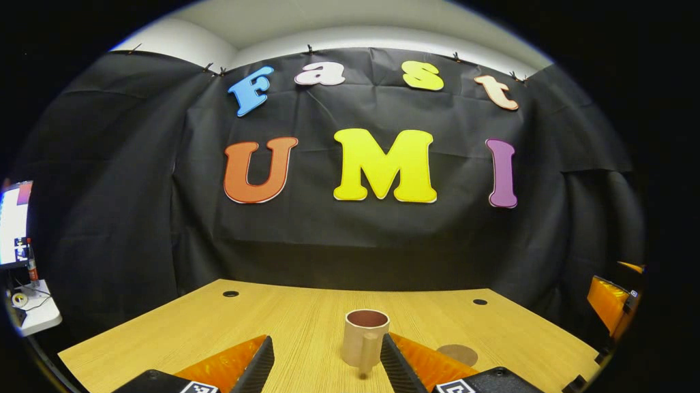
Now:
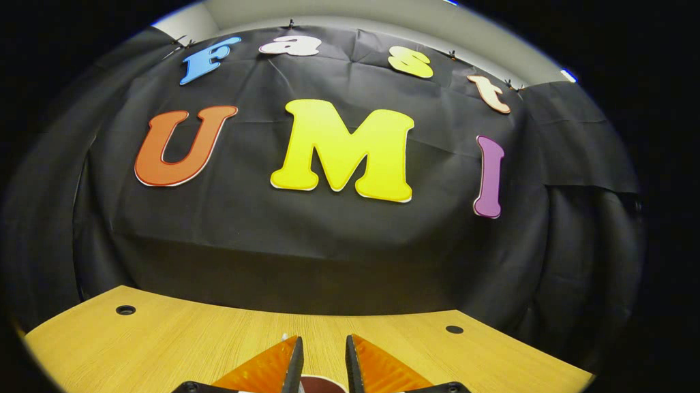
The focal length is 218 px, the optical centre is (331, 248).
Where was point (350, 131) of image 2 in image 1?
[385, 152]
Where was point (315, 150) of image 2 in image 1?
[361, 169]
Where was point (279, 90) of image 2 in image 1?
[325, 121]
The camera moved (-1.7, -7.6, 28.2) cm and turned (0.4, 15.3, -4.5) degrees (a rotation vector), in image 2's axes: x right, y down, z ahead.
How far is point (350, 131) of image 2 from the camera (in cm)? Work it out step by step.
In image 1: (385, 152)
Lens distortion: too large to triangulate
Depth ≈ 42.7 cm
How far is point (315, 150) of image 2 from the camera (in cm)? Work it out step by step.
In image 1: (361, 169)
Lens distortion: too large to triangulate
Depth ≈ 42.4 cm
